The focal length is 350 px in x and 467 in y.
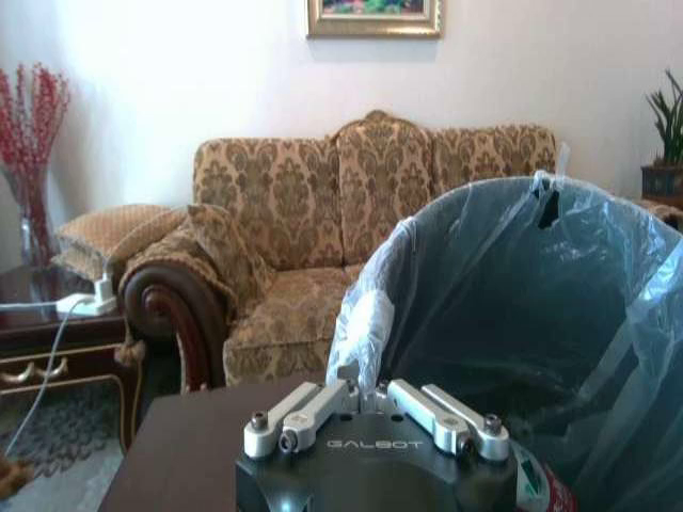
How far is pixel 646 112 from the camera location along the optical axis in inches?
94.26

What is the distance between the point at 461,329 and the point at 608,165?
110.39 inches

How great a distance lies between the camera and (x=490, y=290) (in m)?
0.293

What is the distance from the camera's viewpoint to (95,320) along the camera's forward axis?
1.264 meters

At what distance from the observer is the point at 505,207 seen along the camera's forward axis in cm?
27.9

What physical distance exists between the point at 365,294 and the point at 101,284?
4.537ft

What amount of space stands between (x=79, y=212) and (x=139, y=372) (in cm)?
107.9

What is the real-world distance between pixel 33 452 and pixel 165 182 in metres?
1.117

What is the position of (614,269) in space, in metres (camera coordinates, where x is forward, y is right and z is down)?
(0.268, 0.210, 0.007)

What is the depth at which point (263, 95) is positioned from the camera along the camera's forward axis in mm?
2003

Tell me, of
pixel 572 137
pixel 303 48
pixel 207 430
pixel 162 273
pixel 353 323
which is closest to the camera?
pixel 353 323

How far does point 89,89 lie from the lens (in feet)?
6.072

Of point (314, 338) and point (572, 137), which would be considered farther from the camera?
point (572, 137)

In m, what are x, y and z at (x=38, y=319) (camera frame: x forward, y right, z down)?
(1.296, -1.155, 0.175)

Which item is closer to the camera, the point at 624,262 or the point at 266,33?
the point at 624,262

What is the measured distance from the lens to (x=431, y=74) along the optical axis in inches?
84.30

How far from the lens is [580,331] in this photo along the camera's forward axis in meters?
0.292

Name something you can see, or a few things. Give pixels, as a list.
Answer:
- red label (559,496)
